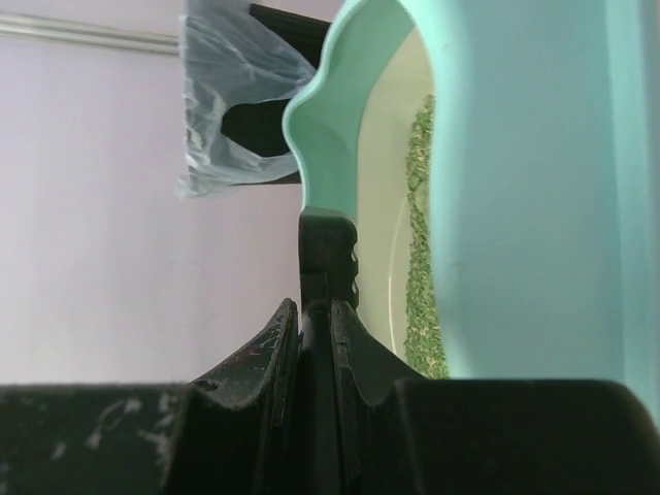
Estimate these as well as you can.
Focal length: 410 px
<question>Depth comparison between the teal wall at pixel (536, 186) and the point at (236, 228): which is farther?</question>
<answer>point at (236, 228)</answer>
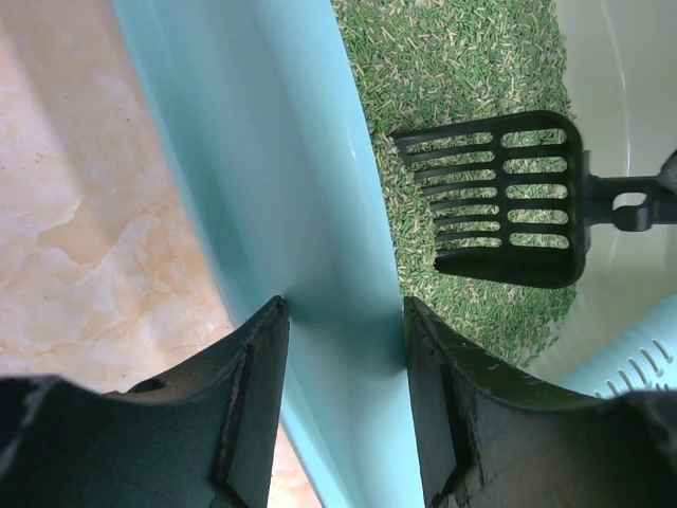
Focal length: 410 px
<question>Depth comparison between the black slotted plastic scoop at pixel (497, 202) and the point at (316, 213): which is farther?</question>
<answer>black slotted plastic scoop at pixel (497, 202)</answer>
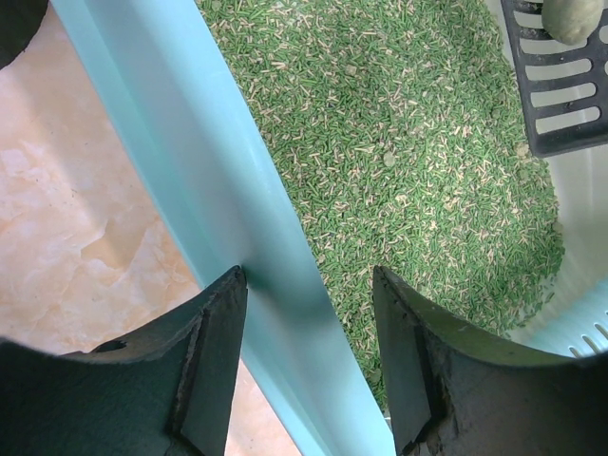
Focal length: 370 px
<question>Depth comparison between the litter at pixel (399, 142) and the wall at pixel (306, 280): which is farther?</question>
<answer>litter</answer>
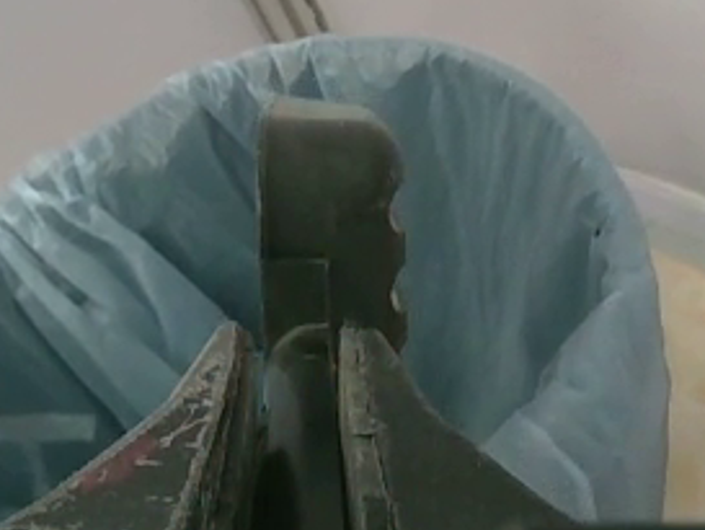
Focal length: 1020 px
<question>Depth comparison between the dark scoop at pixel (334, 190) and the point at (189, 236): which is farther?</question>
<answer>point at (189, 236)</answer>
